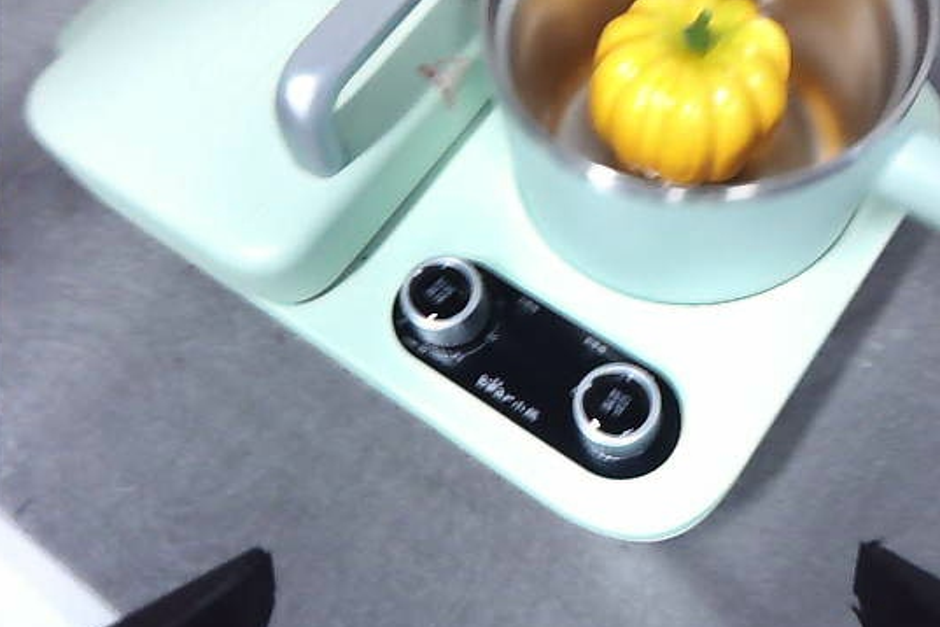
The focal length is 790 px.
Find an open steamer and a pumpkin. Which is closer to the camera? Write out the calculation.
Open steamer: at (725, 211), depth ≈ 25.9 cm
Pumpkin: at (690, 81), depth ≈ 30.5 cm
Comparison: 25.9 < 30.5
Closer to the camera: open steamer
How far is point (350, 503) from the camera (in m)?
0.368
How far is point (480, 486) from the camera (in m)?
0.367
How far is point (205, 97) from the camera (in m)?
0.343
